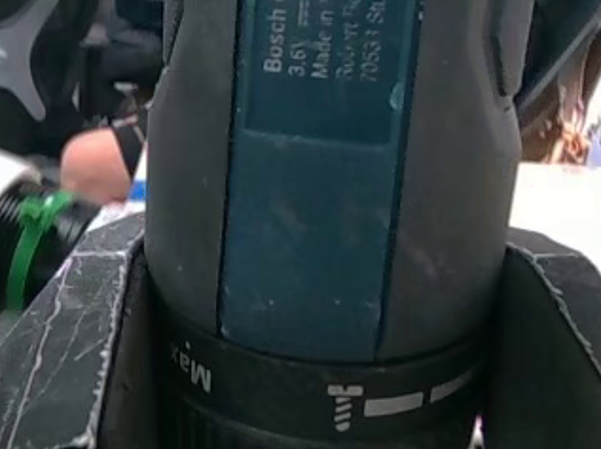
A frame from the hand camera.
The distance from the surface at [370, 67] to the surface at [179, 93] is 2 centimeters.
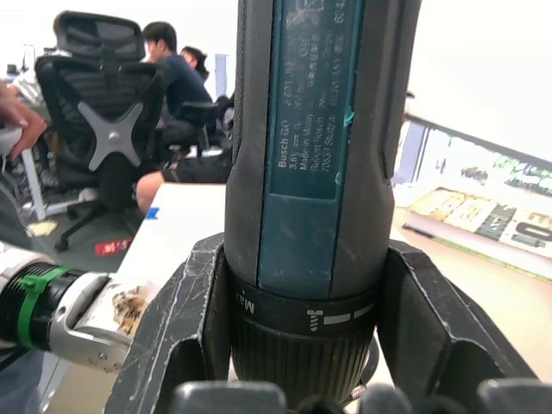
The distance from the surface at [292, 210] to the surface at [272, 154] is 1 centimeter.
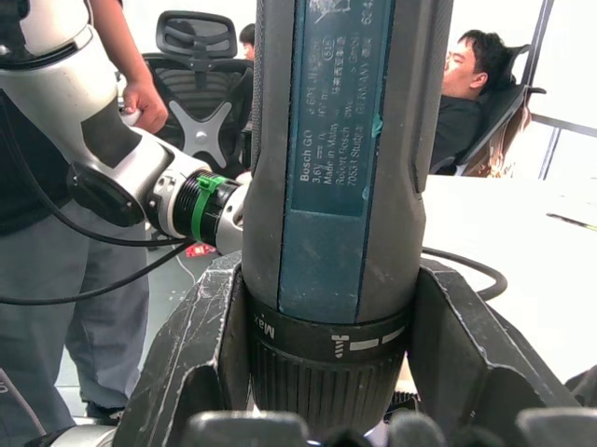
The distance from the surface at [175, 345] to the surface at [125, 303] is 79 centimeters.
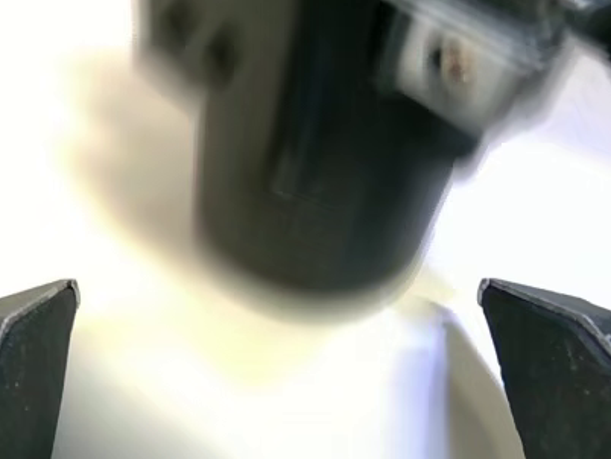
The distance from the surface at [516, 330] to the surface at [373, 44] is 5 centimeters.
